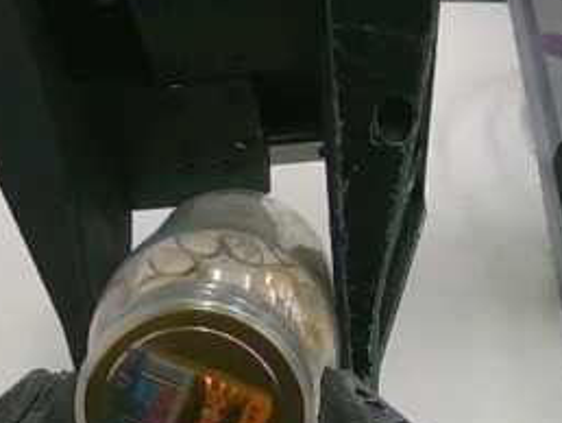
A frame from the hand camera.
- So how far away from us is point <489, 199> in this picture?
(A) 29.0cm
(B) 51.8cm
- B
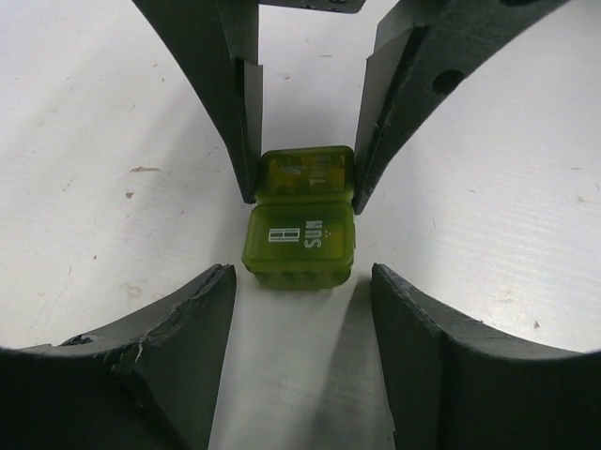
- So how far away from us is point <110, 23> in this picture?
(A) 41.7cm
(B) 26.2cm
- B
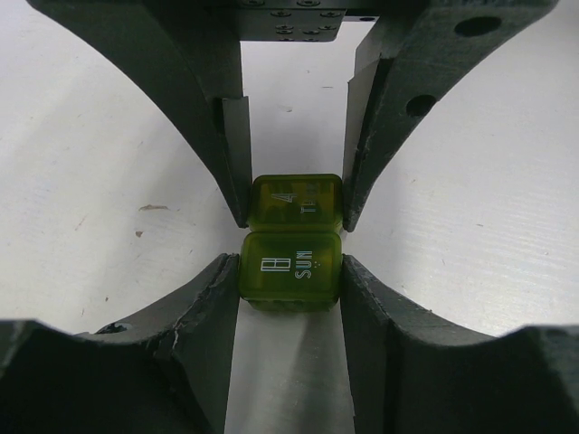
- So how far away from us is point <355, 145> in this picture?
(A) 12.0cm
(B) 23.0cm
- A
